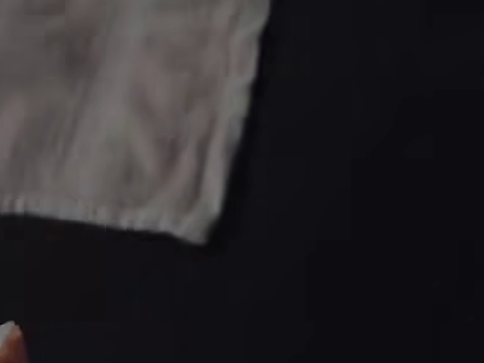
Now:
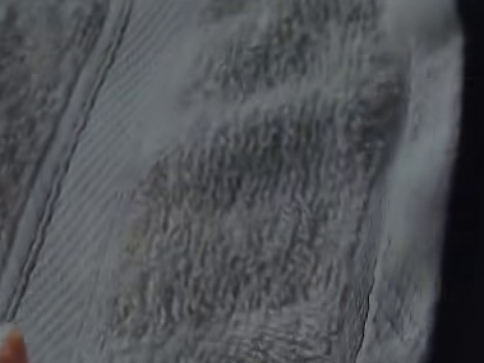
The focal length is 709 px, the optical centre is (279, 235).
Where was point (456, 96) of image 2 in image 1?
out of view
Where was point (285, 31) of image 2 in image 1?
out of view
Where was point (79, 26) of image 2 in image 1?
out of view
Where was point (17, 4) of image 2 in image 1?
out of view
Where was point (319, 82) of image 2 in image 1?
out of view
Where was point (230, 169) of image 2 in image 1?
out of view
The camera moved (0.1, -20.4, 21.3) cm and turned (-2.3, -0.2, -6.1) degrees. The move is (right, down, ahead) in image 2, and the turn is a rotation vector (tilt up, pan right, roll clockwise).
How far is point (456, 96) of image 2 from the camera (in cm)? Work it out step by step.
In image 1: out of view, so can't triangulate
Estimated depth ≈ 15.1 cm
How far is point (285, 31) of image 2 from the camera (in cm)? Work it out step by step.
In image 1: out of view, so can't triangulate
Estimated depth ≈ 16.2 cm
